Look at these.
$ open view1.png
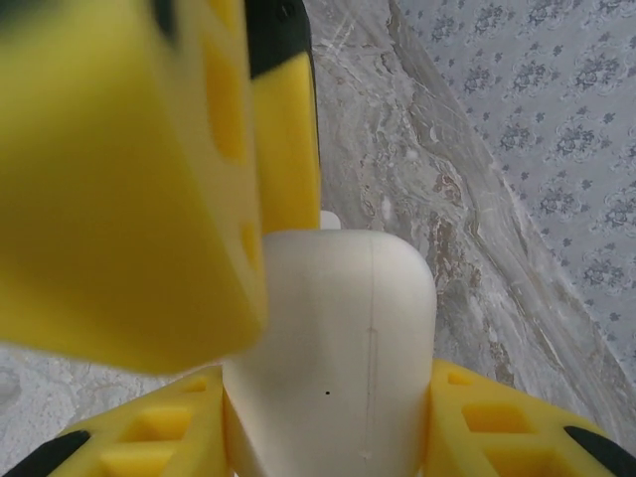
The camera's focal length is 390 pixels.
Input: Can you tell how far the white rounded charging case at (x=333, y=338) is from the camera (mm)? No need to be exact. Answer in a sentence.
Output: It's about 71 millimetres away.
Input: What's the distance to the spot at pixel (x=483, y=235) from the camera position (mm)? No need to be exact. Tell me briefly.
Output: Roughly 510 millimetres.
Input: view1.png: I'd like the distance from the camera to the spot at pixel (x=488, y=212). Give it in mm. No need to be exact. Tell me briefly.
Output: Approximately 537 millimetres.
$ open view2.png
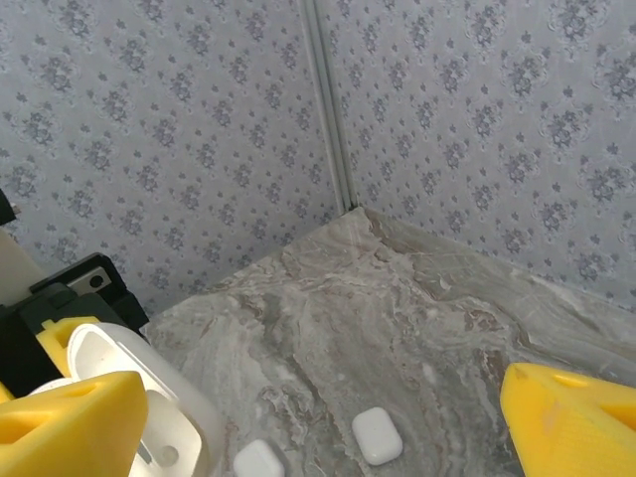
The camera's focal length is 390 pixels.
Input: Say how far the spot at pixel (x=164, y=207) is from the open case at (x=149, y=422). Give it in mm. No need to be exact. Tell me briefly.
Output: About 688 millimetres.
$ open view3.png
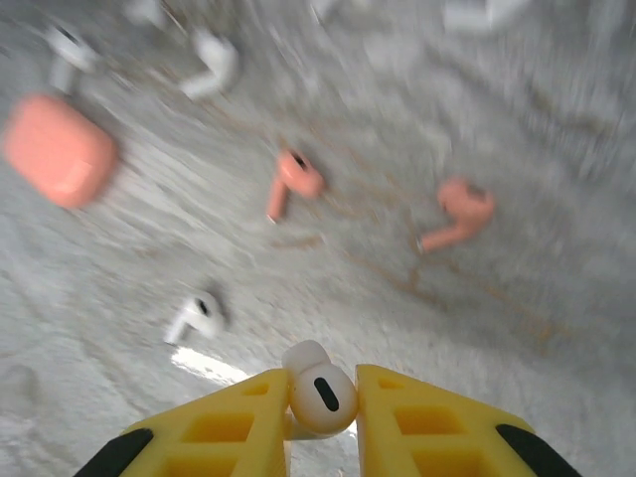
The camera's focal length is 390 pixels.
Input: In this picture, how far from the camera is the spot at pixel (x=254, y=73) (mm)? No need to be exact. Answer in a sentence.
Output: It's about 182 millimetres away.
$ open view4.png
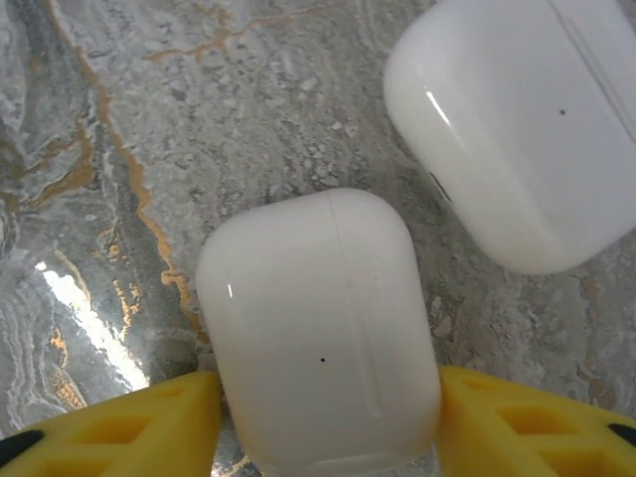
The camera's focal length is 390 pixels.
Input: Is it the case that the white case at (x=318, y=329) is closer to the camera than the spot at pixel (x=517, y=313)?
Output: Yes.
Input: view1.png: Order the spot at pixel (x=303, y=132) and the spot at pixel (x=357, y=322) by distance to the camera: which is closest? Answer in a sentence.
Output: It's the spot at pixel (x=357, y=322).
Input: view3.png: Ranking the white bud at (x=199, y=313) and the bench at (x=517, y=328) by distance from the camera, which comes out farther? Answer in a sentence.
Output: I'd go with the white bud.
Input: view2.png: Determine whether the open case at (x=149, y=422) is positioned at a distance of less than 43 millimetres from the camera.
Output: No.
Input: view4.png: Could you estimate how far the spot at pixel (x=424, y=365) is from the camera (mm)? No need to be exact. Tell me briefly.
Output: Somewhere near 75 millimetres.
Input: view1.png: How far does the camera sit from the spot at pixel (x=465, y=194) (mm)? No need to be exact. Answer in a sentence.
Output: I'd estimate 533 millimetres.
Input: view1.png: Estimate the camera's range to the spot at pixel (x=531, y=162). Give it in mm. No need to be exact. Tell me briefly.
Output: About 579 millimetres.
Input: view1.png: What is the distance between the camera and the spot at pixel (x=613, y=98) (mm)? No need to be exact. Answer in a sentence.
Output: It's roughly 480 millimetres from the lens.
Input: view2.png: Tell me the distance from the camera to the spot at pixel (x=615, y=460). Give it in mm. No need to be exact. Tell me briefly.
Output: 60 millimetres from the camera.
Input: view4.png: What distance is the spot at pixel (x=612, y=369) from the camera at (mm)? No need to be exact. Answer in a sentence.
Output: I'd say 98 millimetres.
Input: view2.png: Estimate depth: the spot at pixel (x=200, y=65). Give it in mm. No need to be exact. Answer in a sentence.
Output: It's 691 millimetres away.
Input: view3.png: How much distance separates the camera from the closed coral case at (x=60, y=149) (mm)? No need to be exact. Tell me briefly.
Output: About 187 millimetres from the camera.
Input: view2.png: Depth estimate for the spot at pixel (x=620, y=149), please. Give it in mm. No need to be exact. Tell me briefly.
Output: 454 millimetres or so.
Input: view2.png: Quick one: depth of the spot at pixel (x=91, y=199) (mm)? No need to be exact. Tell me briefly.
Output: 655 millimetres from the camera.
